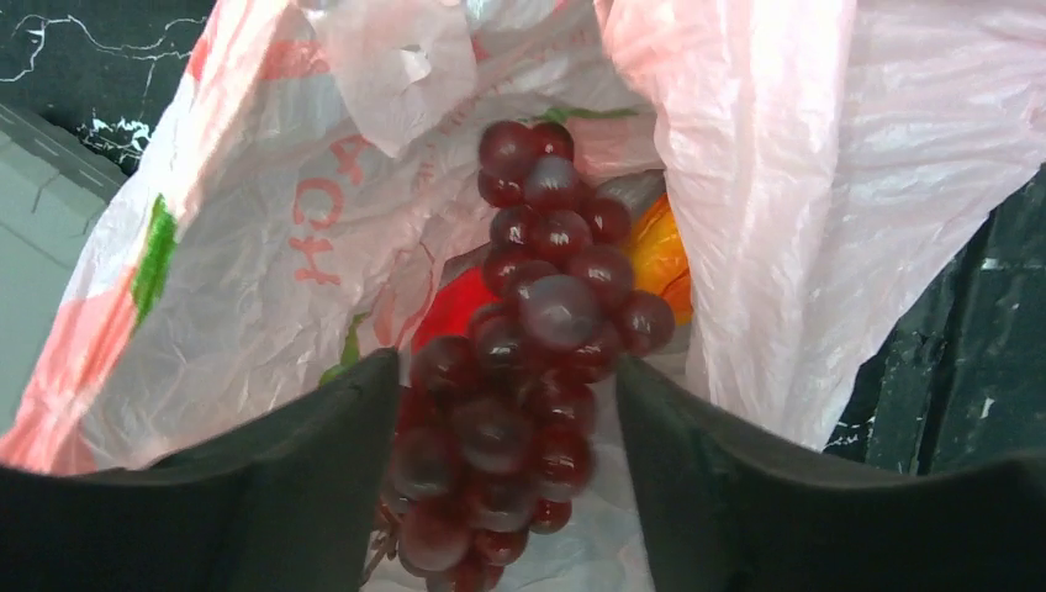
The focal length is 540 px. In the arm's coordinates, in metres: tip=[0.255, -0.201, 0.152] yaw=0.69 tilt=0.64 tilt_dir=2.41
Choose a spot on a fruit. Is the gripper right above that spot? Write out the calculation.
Fruit: pixel (644, 315)
Where the gripper would land: (504, 364)
Error right in the picture ≈ 0.038 m
Error up in the picture ≈ 0.014 m
Picture right, in the arm's axes = (cos(yaw), sin(yaw)) = (cos(0.69), sin(0.69)) = (0.771, 0.637)
Picture up, in the arm's axes = (-sin(yaw), cos(yaw)) = (-0.637, 0.771)
Move = error right × picture right + error up × picture up = 0.038 × (0.771, 0.637) + 0.014 × (-0.637, 0.771) = (0.020, 0.035) m
New position = tip + move = (0.255, -0.201) + (0.020, 0.035) = (0.275, -0.166) m
Length of the move = √(0.020² + 0.035²) = 0.040 m
Lined up (within 0.02 m)? 0.040 ≥ 0.02, so no
